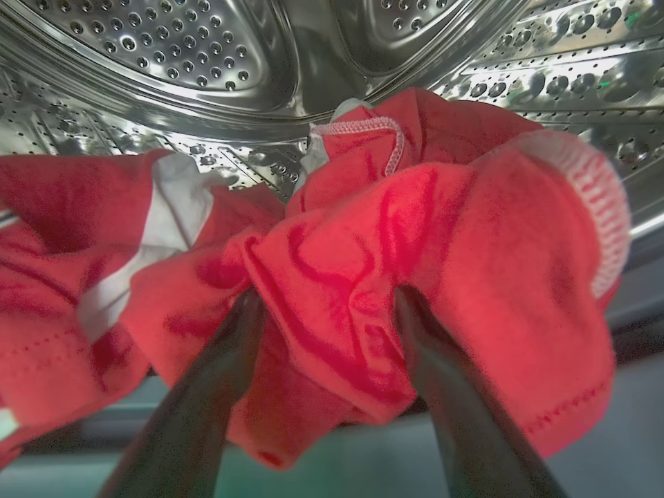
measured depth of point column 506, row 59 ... 31.5 centimeters
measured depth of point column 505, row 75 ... 31.6 centimeters
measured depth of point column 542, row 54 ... 29.7 centimeters
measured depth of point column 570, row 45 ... 27.5 centimeters
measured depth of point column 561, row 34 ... 28.0 centimeters
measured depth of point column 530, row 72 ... 30.9 centimeters
